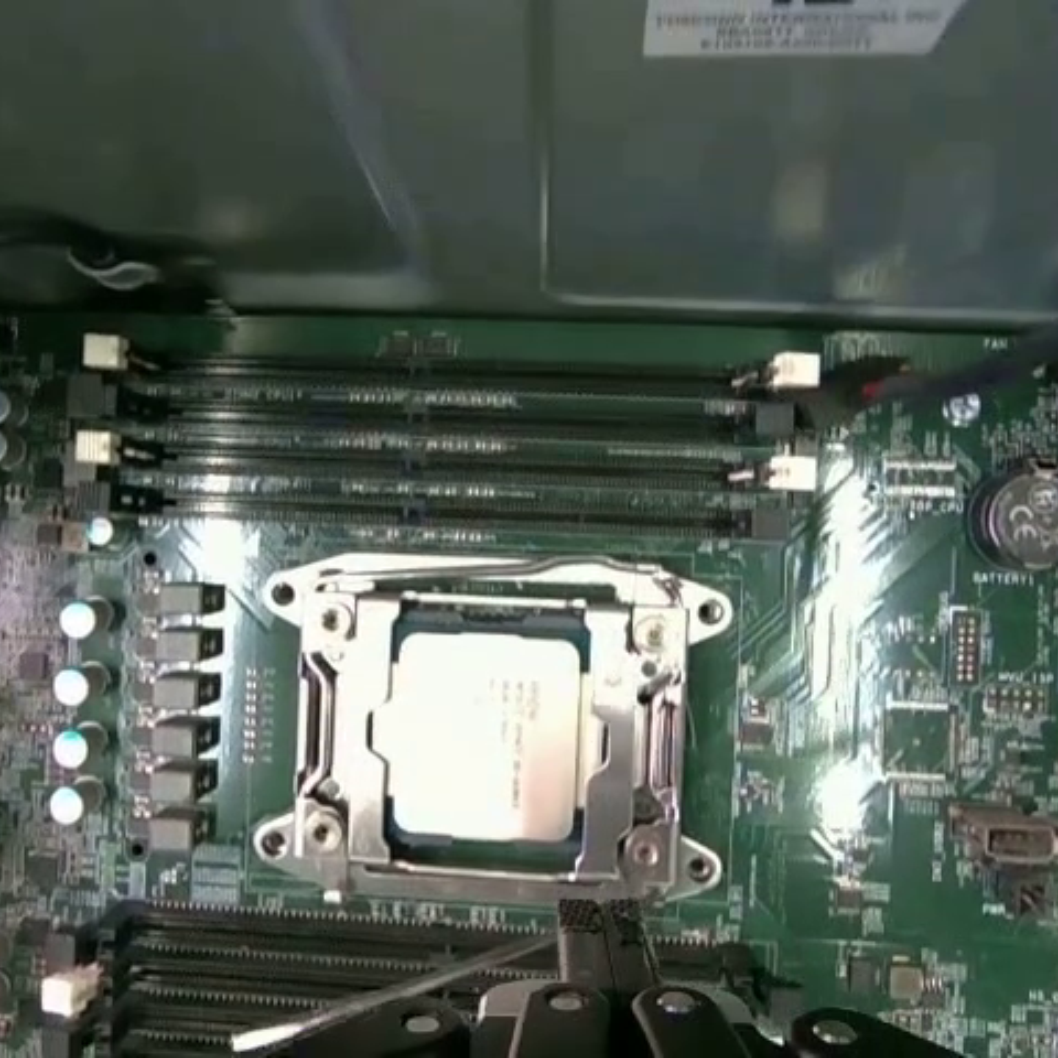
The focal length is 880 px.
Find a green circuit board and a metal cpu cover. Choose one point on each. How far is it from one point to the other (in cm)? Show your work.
Green circuit board: at (895, 682), depth: about 18.8 cm
Metal cpu cover: at (494, 704), depth: about 18.4 cm
Offset in the image plane: about 8.6 cm
Depth offset = 18.8 - 18.4 = 0.4 cm
Straight-line distance = sqrt(offset in the image plane^2 + depth offset^2) = sqrt(8.6^2 + 0.4^2) = 8.6 cm
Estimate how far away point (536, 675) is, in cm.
18.4
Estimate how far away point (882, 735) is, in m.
0.19
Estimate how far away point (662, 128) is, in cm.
11.1
